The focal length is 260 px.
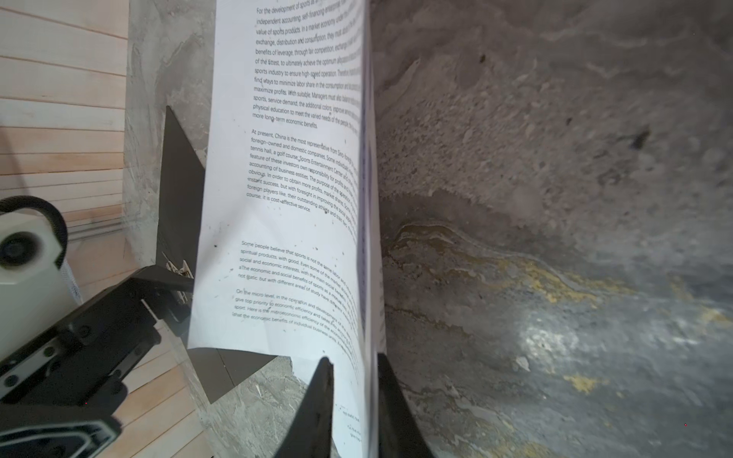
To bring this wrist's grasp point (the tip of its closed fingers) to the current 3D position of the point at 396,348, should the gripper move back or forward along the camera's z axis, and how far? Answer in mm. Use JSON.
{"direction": "forward", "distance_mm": 74}

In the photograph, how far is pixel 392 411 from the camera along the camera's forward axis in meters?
0.067

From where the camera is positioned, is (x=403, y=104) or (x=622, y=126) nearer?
(x=622, y=126)

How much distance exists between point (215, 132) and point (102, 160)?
0.579 meters

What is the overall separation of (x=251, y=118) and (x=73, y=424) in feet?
0.592

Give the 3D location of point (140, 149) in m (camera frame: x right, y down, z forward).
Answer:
(-0.358, -0.121, 0.439)

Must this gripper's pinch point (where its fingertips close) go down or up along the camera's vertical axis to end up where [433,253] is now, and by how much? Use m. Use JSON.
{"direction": "up", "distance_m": 0.036}

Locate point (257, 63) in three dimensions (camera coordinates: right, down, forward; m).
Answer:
(-0.061, -0.099, 0.169)

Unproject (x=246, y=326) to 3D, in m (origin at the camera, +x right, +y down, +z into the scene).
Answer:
(-0.090, 0.084, 0.223)

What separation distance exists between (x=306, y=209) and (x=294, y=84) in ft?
0.238

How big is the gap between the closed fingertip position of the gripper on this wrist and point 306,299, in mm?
92

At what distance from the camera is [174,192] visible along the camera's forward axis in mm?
376

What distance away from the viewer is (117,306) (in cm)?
20.9

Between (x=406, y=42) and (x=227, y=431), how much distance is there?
68.9 centimetres

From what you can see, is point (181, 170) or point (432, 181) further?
point (181, 170)

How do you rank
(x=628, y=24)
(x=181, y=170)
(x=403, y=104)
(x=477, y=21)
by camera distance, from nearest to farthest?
(x=628, y=24) < (x=477, y=21) < (x=403, y=104) < (x=181, y=170)

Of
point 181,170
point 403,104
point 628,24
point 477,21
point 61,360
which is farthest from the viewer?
point 181,170

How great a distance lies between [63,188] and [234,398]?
613 millimetres

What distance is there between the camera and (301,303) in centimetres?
18.4

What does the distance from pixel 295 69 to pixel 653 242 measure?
0.176m

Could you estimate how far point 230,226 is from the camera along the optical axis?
8.63 inches

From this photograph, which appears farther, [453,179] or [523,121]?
[453,179]

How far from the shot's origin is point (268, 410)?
0.348 m

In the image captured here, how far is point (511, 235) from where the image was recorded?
11.0 cm

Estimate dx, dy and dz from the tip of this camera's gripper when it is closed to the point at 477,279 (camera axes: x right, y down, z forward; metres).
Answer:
(0.063, -0.025, 0.029)

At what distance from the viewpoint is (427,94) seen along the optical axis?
118 millimetres

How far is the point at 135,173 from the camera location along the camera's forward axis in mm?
506
